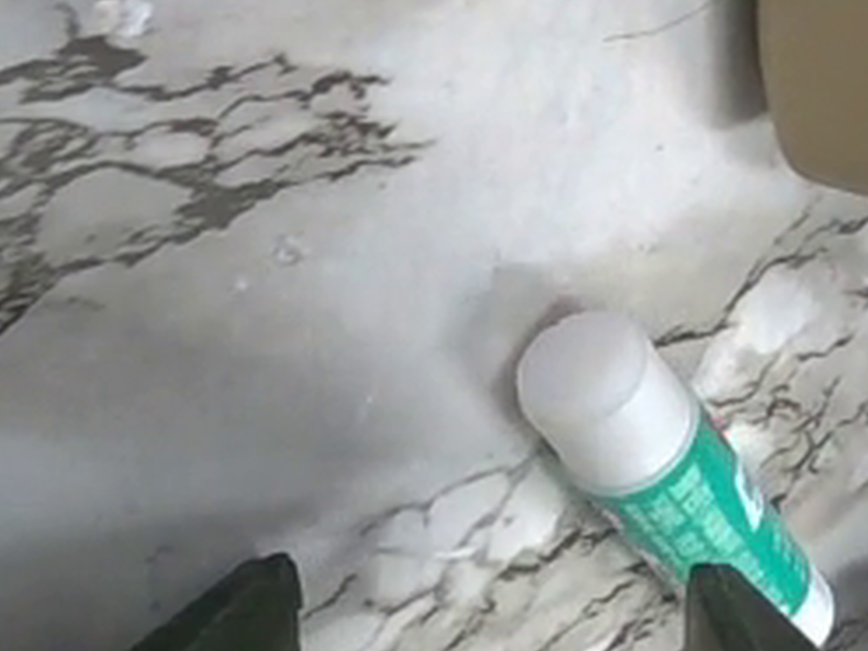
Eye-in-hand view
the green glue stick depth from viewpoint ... 17 cm
